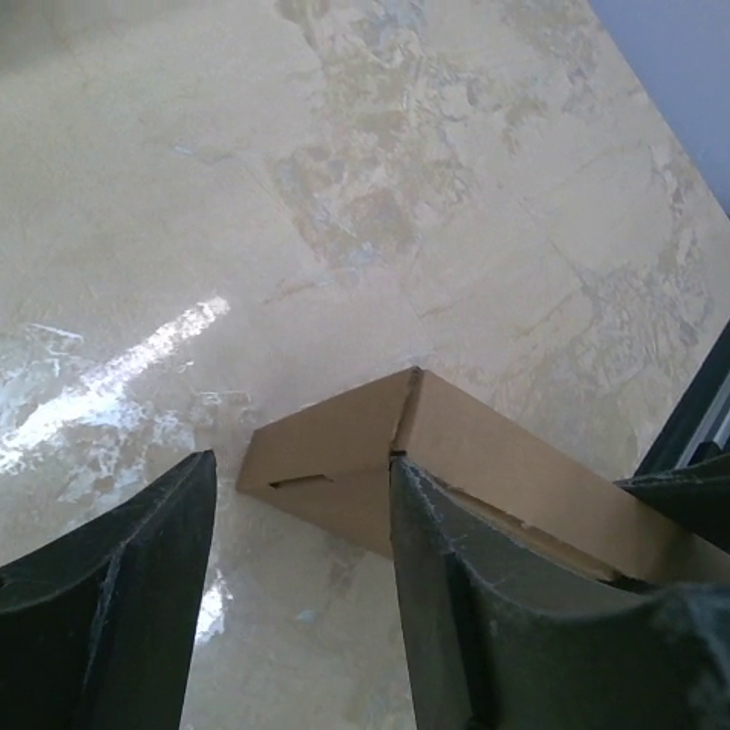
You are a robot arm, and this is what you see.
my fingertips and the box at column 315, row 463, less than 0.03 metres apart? no
